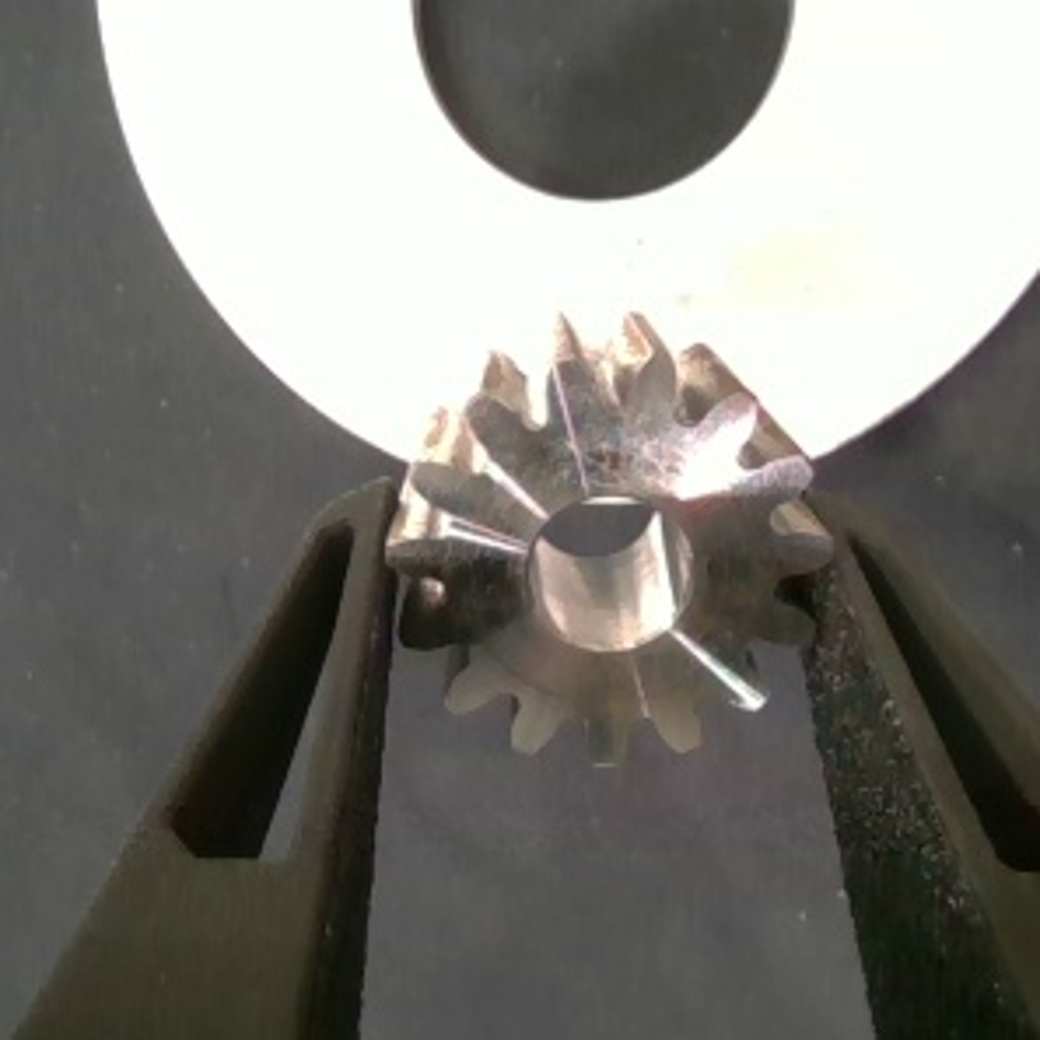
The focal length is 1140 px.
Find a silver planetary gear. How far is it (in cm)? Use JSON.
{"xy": [604, 590], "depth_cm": 11.4}
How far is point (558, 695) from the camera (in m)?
0.11
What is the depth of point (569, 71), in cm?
15.6
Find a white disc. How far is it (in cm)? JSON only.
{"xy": [842, 250], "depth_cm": 15.8}
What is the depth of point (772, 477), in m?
0.10
